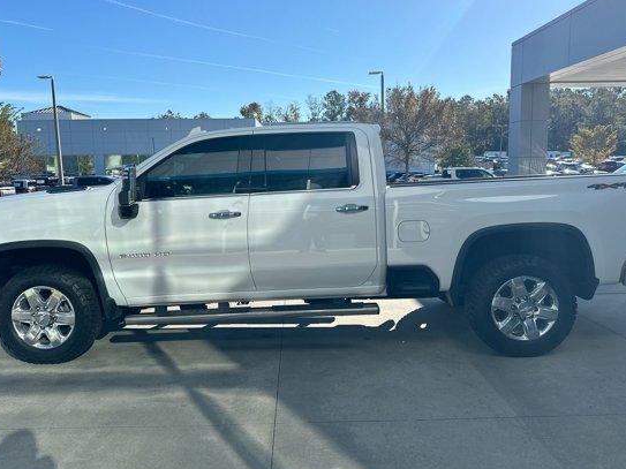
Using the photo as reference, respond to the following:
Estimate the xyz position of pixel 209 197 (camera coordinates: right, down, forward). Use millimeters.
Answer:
(-878, -313, 4382)

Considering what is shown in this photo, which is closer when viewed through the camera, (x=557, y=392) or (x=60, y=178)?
(x=557, y=392)

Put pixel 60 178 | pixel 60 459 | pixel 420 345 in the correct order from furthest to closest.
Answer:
pixel 60 178 > pixel 420 345 > pixel 60 459

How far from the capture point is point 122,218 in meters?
4.31

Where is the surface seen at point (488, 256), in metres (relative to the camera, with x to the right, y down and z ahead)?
(1.58, 0.20, 4.74)

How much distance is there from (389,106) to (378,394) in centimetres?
2502

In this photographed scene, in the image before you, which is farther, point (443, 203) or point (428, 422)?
point (443, 203)

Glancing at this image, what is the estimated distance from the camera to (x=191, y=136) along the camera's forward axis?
455 cm

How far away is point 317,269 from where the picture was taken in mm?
4507

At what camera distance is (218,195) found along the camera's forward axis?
441 cm

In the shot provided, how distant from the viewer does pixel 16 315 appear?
175 inches

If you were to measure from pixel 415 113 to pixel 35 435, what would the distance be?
990 inches

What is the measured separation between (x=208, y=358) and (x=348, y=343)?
1.34m

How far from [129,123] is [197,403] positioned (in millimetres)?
46564

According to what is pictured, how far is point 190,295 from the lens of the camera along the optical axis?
4.51m

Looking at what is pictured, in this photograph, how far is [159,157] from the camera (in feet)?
14.5

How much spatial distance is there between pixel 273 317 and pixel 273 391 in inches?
26.5

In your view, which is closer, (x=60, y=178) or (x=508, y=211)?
(x=508, y=211)

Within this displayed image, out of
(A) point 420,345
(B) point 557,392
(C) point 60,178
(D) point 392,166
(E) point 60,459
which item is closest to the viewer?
(E) point 60,459

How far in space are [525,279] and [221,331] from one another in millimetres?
2984

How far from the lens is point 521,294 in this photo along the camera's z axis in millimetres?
4609

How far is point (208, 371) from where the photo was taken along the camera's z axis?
443 cm

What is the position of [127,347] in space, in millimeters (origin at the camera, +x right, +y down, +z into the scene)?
(-1813, 1102, 5079)
